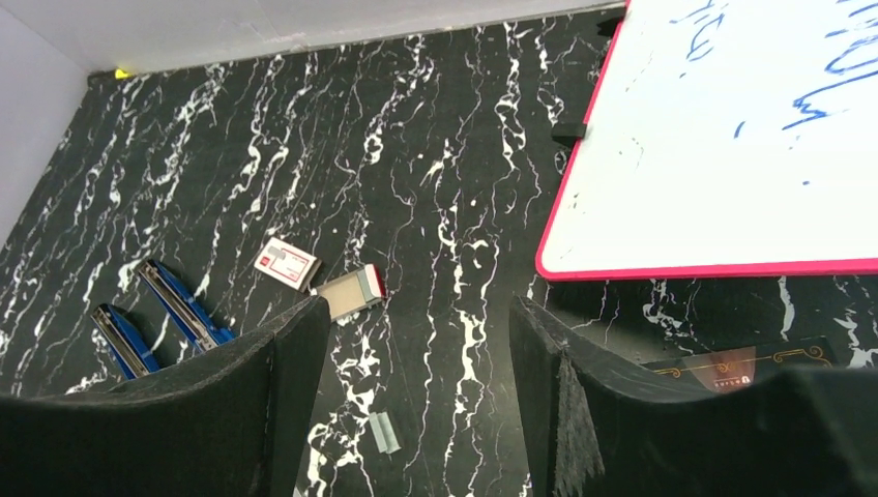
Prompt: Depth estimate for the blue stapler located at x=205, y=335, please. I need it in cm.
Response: Approximately 45.5 centimeters.

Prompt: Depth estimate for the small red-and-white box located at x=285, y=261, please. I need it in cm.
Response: Approximately 48.2 centimeters.

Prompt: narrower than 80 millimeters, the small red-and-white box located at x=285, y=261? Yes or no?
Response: Yes.

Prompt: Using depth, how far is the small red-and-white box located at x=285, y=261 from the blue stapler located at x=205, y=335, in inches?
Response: Approximately 4.3 inches.

